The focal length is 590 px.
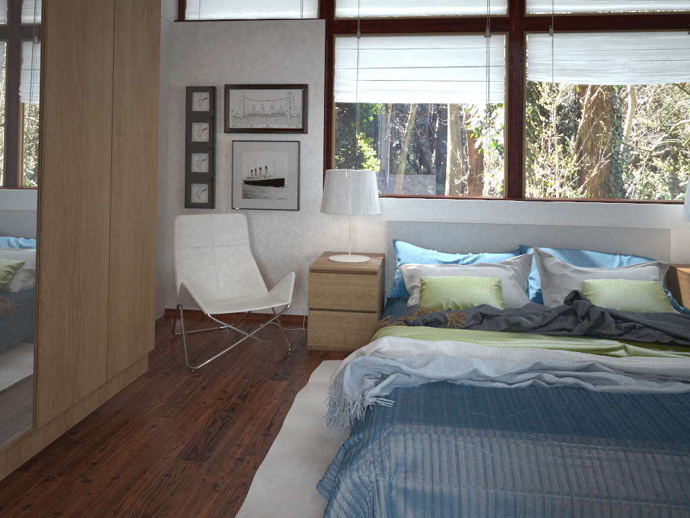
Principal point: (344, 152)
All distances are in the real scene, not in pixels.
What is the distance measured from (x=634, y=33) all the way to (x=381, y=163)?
78.0 inches

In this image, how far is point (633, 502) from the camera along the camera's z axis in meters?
1.66

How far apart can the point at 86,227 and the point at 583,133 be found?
129 inches

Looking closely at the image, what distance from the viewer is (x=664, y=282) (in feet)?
12.7

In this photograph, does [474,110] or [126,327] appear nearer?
[126,327]

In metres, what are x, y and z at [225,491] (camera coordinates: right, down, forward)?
(-0.42, 1.19, 2.06)

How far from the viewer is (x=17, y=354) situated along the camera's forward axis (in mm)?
1932

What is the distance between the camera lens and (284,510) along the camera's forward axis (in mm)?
1918

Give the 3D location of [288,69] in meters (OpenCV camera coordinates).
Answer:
(-0.41, -0.60, 4.29)

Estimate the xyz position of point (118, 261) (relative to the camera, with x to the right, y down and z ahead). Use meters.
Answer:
(-0.98, 0.47, 2.54)

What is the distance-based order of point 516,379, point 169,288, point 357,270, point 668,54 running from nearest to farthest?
point 516,379 → point 357,270 → point 668,54 → point 169,288

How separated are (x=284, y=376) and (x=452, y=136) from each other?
204 cm

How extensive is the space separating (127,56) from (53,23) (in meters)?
0.52

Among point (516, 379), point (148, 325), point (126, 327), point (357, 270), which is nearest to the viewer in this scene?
point (516, 379)

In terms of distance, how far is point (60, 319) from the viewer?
7.02 feet

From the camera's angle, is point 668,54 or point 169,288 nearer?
point 668,54

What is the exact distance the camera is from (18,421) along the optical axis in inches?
76.5

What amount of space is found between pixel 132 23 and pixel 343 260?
1.96 metres

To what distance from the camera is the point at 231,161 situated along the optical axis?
433 centimetres

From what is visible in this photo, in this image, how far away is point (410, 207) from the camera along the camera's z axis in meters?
4.16

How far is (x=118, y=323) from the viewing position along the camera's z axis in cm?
255

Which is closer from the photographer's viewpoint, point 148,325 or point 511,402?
point 511,402

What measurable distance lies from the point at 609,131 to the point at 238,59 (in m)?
2.70
